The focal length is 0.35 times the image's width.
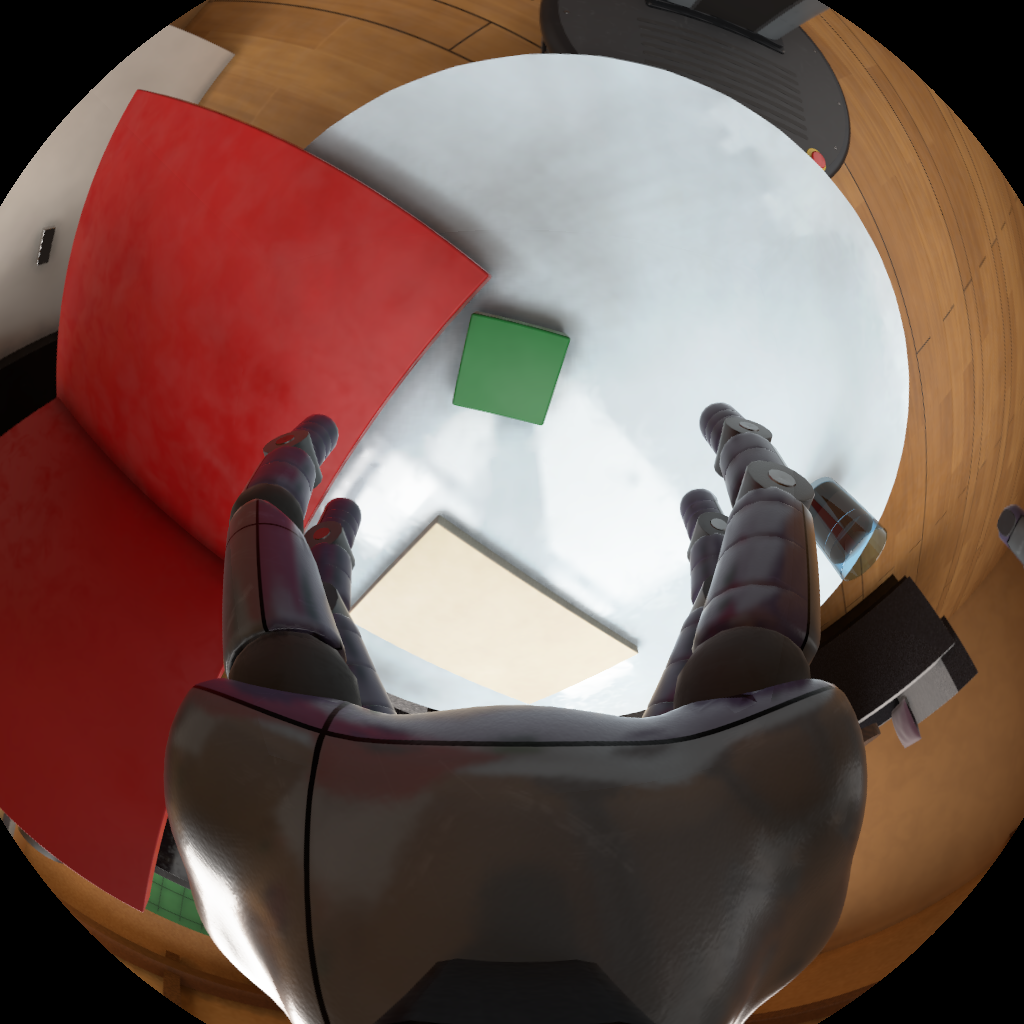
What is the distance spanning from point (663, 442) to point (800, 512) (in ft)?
0.799

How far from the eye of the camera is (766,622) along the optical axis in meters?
0.043

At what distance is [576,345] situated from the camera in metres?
0.246

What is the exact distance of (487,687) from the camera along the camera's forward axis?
1.693 feet

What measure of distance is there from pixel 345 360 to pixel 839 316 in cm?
43.3

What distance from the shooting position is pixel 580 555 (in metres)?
0.367

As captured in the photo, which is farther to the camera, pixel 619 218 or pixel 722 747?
pixel 619 218

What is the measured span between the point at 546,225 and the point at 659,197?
89 mm

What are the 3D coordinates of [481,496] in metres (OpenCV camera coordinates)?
(-0.028, -0.014, 0.327)

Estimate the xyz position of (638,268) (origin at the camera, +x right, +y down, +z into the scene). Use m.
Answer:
(0.092, -0.177, 0.208)

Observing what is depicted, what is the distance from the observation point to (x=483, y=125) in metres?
0.144

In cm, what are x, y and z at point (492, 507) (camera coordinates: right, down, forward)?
(-1.8, -0.4, 33.3)

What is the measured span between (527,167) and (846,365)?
1.117 feet

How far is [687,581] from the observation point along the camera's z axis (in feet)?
1.287

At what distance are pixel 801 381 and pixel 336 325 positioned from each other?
396 millimetres

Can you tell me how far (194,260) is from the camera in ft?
0.515

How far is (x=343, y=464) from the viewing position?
290mm

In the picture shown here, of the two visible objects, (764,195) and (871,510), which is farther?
(871,510)

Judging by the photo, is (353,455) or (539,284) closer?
(539,284)

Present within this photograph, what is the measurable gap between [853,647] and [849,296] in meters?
1.961

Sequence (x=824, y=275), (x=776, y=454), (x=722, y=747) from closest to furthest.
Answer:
(x=722, y=747)
(x=776, y=454)
(x=824, y=275)

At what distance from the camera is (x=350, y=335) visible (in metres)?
0.213

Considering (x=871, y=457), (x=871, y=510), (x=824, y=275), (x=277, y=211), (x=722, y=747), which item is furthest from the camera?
(x=871, y=510)
